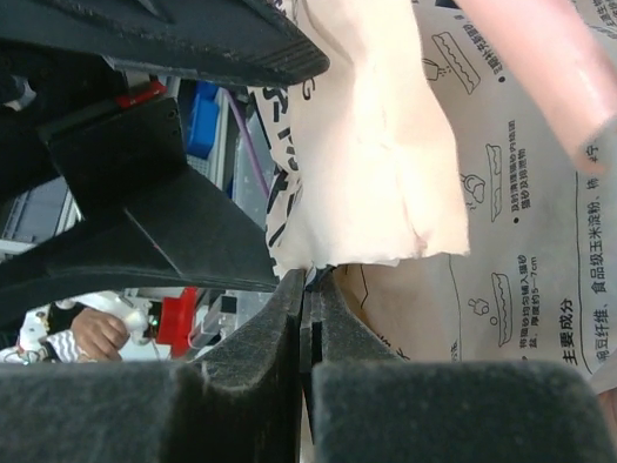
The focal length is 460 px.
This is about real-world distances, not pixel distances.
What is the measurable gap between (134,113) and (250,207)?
0.67m

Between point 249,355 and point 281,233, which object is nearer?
point 249,355

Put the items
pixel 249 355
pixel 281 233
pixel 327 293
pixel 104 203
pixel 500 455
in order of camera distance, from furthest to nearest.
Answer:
pixel 104 203 > pixel 281 233 > pixel 327 293 > pixel 249 355 > pixel 500 455

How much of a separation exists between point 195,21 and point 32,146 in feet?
0.34

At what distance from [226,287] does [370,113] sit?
103 mm

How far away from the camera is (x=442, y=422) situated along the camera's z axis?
31mm

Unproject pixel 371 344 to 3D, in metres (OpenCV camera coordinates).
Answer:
(0.012, 0.021, 0.086)

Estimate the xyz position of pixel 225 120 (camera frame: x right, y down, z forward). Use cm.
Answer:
(-46.9, -62.7, 262.0)

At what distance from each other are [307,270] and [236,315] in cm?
70.3

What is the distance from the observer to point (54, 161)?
0.17 meters

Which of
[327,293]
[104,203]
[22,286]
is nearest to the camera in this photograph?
[327,293]

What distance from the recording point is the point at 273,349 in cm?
8.4

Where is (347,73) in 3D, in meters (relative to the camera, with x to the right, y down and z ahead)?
(0.009, -0.035, 0.101)

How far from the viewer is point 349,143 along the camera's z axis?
0.331 ft

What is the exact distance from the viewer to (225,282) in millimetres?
174

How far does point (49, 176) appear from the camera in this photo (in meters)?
0.18

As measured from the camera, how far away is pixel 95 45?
9.9 cm

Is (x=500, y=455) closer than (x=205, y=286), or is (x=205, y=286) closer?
(x=500, y=455)

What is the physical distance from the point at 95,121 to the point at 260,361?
0.425 ft

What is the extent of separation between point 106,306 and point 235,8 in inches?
41.96

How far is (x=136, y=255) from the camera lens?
0.585 ft

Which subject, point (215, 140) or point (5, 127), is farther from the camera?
point (215, 140)

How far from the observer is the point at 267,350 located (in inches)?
3.31
